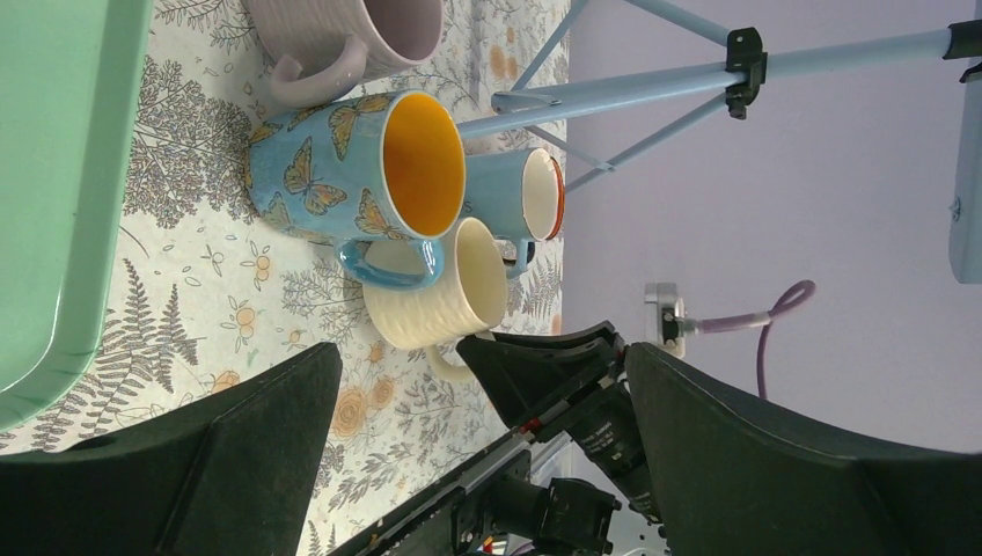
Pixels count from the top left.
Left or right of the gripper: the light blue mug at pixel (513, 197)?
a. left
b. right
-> b. right
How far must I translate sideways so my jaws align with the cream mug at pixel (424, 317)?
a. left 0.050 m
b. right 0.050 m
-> a. left 0.050 m
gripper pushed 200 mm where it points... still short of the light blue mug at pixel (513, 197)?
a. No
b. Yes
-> b. Yes
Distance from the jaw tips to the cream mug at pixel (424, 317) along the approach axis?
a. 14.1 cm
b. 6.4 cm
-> a. 14.1 cm
